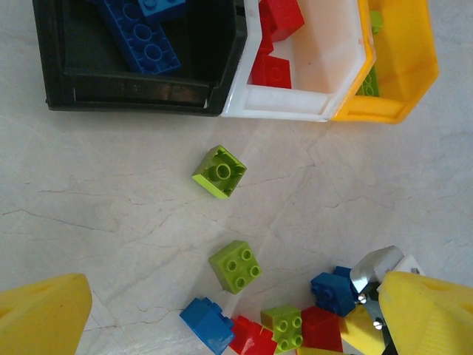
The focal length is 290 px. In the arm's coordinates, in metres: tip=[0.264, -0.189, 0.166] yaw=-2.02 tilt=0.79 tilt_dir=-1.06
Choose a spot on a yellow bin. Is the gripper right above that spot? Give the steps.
Yellow bin: at (406, 66)
Spot straight below the gripper: (135, 253)
Gap right in the picture ≈ 0.277 m
Gap up in the picture ≈ 0.200 m
Picture right, in the arm's axes = (cos(yaw), sin(yaw)) = (cos(-2.02), sin(-2.02)) = (-0.434, -0.901)
Picture up, in the arm's axes = (-sin(yaw), cos(yaw)) = (0.901, -0.434)
Move = gap right * picture right + gap up * picture up = 0.277 * (-0.434, -0.901) + 0.200 * (0.901, -0.434) = (0.060, -0.336) m
Goal = tip + move = (0.264, -0.189) + (0.060, -0.336) = (0.324, -0.525) m
Length of the move = sqrt(0.060^2 + (-0.336)^2) = 0.341 m
Lined up (within 0.02 m)? 0.341 >= 0.02, so no
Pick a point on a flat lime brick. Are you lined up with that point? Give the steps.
Flat lime brick: at (235, 267)
Spot straight below the gripper: (135, 253)
Gap right in the picture ≈ 0.074 m
Gap up in the picture ≈ -0.012 m
Picture right, in the arm's axes = (cos(yaw), sin(yaw)) = (cos(-2.02), sin(-2.02)) = (-0.434, -0.901)
Picture up, in the arm's axes = (-sin(yaw), cos(yaw)) = (0.901, -0.434)
Move = gap right * picture right + gap up * picture up = 0.074 * (-0.434, -0.901) + (-0.012) * (0.901, -0.434) = (-0.043, -0.061) m
Goal = tip + move = (0.264, -0.189) + (-0.043, -0.061) = (0.221, -0.250) m
Length of the move = sqrt((-0.043)^2 + (-0.061)^2) = 0.075 m
Lined up (within 0.02 m)? 0.075 >= 0.02, so no
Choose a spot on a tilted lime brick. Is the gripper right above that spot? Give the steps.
Tilted lime brick: at (219, 172)
Spot straight below the gripper: (135, 253)
Gap right in the picture ≈ 0.064 m
Gap up in the picture ≈ 0.065 m
Picture right, in the arm's axes = (cos(yaw), sin(yaw)) = (cos(-2.02), sin(-2.02)) = (-0.434, -0.901)
Picture up, in the arm's axes = (-sin(yaw), cos(yaw)) = (0.901, -0.434)
Move = gap right * picture right + gap up * picture up = 0.064 * (-0.434, -0.901) + 0.065 * (0.901, -0.434) = (0.031, -0.086) m
Goal = tip + move = (0.264, -0.189) + (0.031, -0.086) = (0.295, -0.275) m
Length of the move = sqrt(0.031^2 + (-0.086)^2) = 0.091 m
Lined up (within 0.02 m)? 0.091 >= 0.02, so no
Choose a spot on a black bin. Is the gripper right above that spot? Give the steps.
Black bin: at (75, 89)
Spot straight below the gripper: (135, 253)
Gap right in the picture ≈ -0.050 m
Gap up in the picture ≈ 0.104 m
Picture right, in the arm's axes = (cos(yaw), sin(yaw)) = (cos(-2.02), sin(-2.02)) = (-0.434, -0.901)
Picture up, in the arm's axes = (-sin(yaw), cos(yaw)) = (0.901, -0.434)
Move = gap right * picture right + gap up * picture up = -0.050 * (-0.434, -0.901) + 0.104 * (0.901, -0.434) = (0.115, 0.000) m
Goal = tip + move = (0.264, -0.189) + (0.115, 0.000) = (0.379, -0.189) m
Length of the move = sqrt(0.115^2 + 0.000^2) = 0.115 m
Lined up (within 0.02 m)? 0.115 >= 0.02, so no
